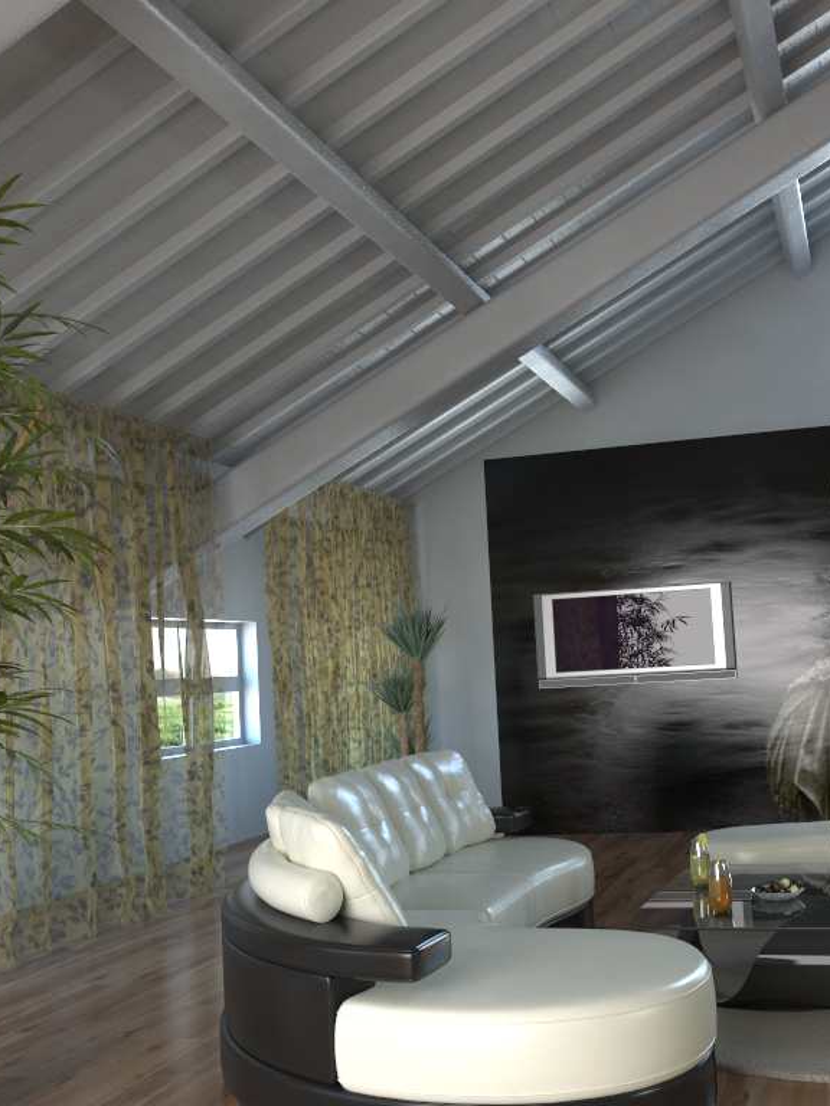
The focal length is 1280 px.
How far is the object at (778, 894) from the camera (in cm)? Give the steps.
Endpoints: (751, 894), (802, 892)
Physical span ≈ 17.5 cm
Span in pixels = √((802 − 751)² + (894 − 892)²) = 51 px
Depth = focal length × physical span ÷ span in pixels = 1280 × 17.5 ÷ 51 = 439.2 cm
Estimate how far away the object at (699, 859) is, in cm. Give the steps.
Endpoints: (700, 833), (700, 887)
Physical span ≈ 19.8 cm
Span in pixels = 887 − 833 = 54 px
Depth = focal length × physical span ÷ span in pixels = 1280 × 19.8 ÷ 54 = 469.3 cm
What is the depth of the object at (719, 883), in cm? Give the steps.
Endpoints: (718, 858), (720, 914)
Physical span ≈ 18.1 cm
Span in pixels = √((720 − 718)² + (914 − 858)²) = 56 px
Depth = focal length × physical span ÷ span in pixels = 1280 × 18.1 ÷ 56 = 413.7 cm
